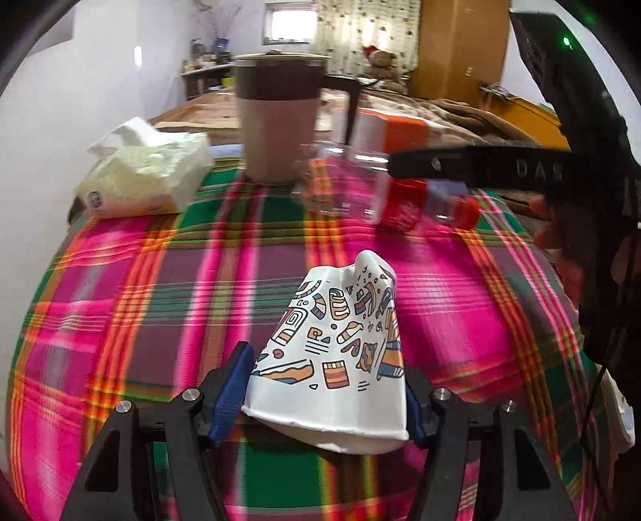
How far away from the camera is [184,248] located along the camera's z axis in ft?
0.555

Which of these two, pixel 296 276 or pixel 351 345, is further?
pixel 296 276

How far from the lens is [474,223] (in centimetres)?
18.0

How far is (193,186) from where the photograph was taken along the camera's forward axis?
196mm

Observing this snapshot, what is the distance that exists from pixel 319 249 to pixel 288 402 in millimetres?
112

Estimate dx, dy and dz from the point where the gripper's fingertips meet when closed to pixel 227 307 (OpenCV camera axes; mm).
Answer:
(-54, -19, 11)

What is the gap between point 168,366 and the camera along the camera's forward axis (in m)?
0.113

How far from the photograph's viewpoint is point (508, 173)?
0.078 m

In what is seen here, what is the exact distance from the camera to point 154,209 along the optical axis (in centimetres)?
18.0

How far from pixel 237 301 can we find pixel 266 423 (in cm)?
7.7

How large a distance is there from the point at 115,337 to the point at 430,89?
2.375m

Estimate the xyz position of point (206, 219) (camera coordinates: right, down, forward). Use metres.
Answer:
(-0.096, -0.054, 0.192)

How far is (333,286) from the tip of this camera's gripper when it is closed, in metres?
0.033

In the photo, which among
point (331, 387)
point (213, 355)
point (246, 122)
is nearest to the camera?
point (331, 387)

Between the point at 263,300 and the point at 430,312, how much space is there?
0.350 feet

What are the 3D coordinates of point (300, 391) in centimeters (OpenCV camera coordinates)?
(-0.7, 4.6, 9.5)

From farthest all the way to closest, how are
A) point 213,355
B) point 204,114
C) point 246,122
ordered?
point 204,114 > point 246,122 > point 213,355

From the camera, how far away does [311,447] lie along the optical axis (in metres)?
0.096

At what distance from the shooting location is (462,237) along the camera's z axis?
202mm

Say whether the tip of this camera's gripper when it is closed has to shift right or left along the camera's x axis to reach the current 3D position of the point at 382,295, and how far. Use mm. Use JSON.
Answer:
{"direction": "right", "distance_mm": 29}

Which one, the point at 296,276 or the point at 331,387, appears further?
the point at 296,276

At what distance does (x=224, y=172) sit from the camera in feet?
0.816

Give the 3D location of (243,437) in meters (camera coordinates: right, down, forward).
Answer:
(-0.035, 0.074, 0.096)

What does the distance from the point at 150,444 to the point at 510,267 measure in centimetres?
28.4

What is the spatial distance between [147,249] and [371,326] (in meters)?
0.179

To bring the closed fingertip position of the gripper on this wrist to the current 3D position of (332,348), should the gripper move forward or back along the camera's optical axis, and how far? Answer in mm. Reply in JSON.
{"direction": "back", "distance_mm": 22}

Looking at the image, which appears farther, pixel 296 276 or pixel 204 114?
pixel 204 114
